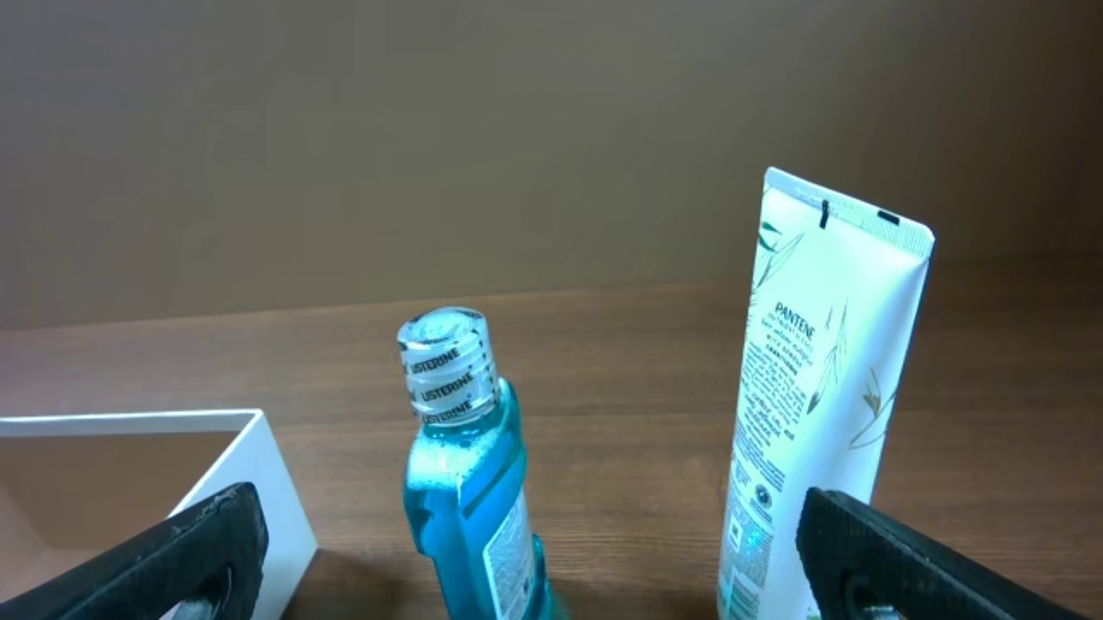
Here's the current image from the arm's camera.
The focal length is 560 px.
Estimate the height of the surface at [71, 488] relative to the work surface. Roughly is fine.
approx. 2in
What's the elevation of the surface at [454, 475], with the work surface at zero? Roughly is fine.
approx. 5in
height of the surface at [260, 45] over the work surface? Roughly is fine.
approx. 11in
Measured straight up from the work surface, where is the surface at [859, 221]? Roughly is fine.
approx. 8in
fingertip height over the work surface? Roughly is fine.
approx. 7in
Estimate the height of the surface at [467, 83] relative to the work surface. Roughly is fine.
approx. 9in
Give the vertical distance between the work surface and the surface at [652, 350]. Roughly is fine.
approx. 0in
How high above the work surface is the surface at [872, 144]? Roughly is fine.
approx. 5in
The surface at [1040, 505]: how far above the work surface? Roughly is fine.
approx. 0in
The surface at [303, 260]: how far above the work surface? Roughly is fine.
approx. 2in
